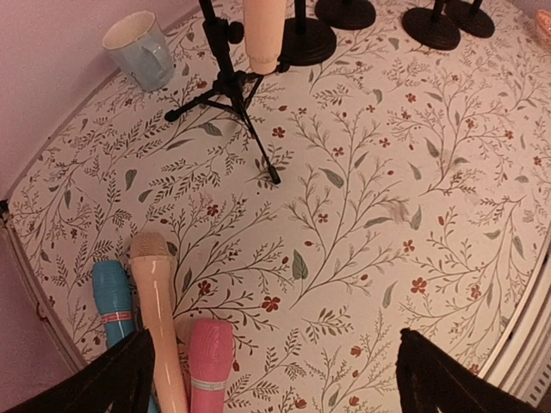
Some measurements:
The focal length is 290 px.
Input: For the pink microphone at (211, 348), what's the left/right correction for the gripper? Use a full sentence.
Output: The side-to-side move that centers the gripper on the pink microphone at (211, 348) is 5.9 centimeters to the left.
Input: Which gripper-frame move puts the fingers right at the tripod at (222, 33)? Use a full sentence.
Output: In the tool frame, the tripod at (222, 33) is offset from the fingertips by 4.7 centimeters to the left, 12.5 centimeters up and 21.9 centimeters forward.
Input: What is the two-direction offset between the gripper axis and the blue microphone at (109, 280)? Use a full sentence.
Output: Move the gripper 18.1 centimeters to the left and 11.2 centimeters down.
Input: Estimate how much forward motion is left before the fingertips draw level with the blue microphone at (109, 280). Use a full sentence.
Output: The axial distance from the jaws to the blue microphone at (109, 280) is 15.6 centimeters.
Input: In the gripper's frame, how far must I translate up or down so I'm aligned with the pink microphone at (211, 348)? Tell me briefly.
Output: Move the gripper 14.4 centimeters down.
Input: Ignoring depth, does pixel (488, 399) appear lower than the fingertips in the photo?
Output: Yes.
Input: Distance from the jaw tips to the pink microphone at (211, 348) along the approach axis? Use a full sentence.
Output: The approach depth from the fingertips to the pink microphone at (211, 348) is about 10.4 centimeters.
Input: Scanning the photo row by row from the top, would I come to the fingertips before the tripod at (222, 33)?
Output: No.
